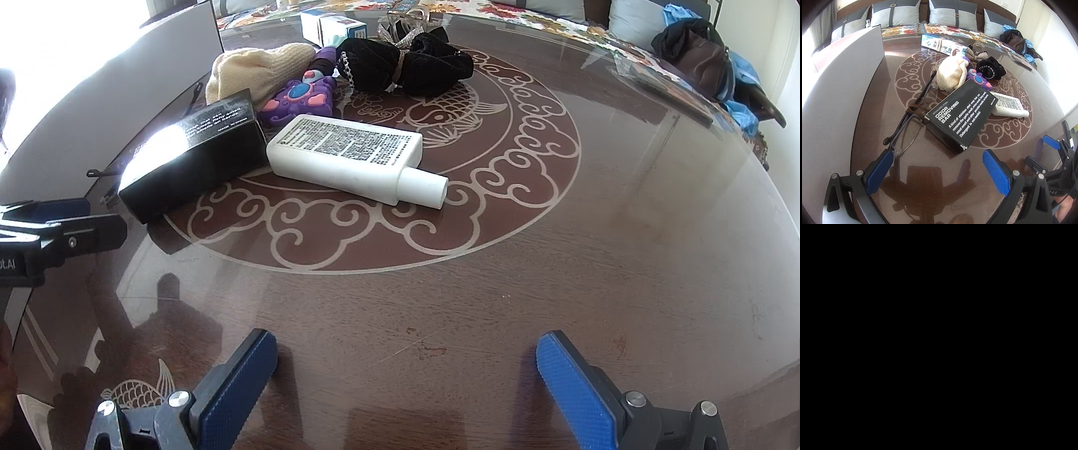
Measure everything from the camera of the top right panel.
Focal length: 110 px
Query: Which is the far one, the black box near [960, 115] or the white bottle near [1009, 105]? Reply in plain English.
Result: That's the white bottle.
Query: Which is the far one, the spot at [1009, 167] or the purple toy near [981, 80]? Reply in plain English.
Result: That's the purple toy near [981, 80].
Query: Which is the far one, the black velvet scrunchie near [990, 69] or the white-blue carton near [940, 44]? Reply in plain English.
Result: That's the white-blue carton.
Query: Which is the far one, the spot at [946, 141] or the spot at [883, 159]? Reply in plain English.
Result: That's the spot at [946, 141].
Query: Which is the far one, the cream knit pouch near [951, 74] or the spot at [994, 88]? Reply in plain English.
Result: That's the spot at [994, 88].
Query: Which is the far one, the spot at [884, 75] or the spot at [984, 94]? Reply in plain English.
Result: That's the spot at [884, 75].
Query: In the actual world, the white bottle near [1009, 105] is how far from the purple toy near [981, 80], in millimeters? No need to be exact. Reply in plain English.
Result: They're about 73 mm apart.
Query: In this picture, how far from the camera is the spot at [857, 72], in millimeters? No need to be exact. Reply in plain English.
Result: That's 122 mm.
